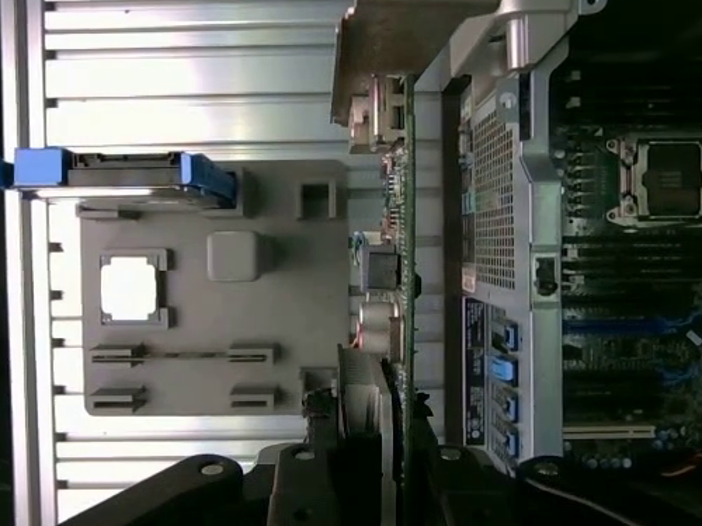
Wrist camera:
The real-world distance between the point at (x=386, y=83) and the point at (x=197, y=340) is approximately 360 mm.
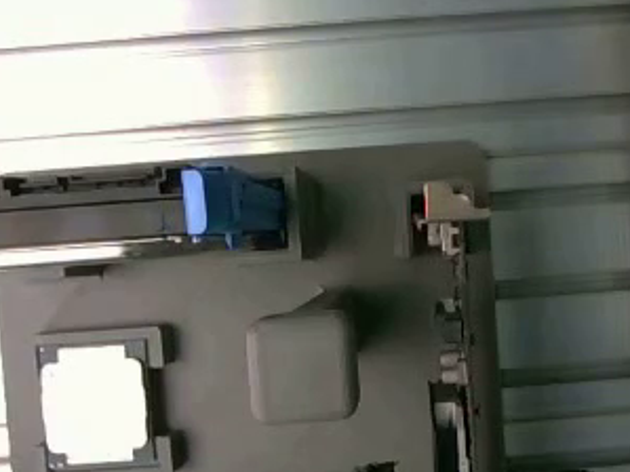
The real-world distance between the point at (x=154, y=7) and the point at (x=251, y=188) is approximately 154 mm.
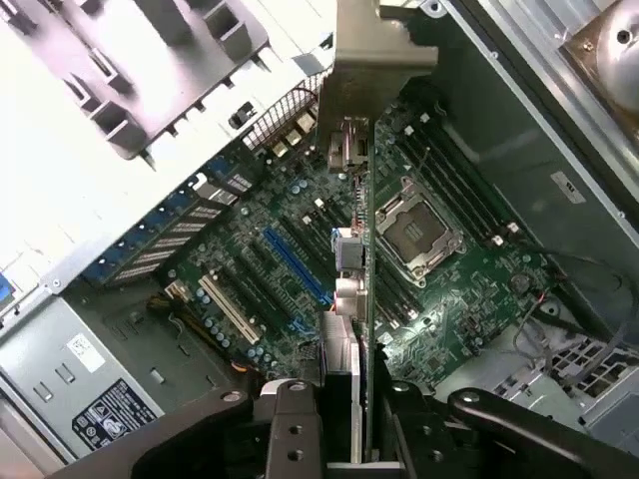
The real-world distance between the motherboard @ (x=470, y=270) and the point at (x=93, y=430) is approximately 361 mm.
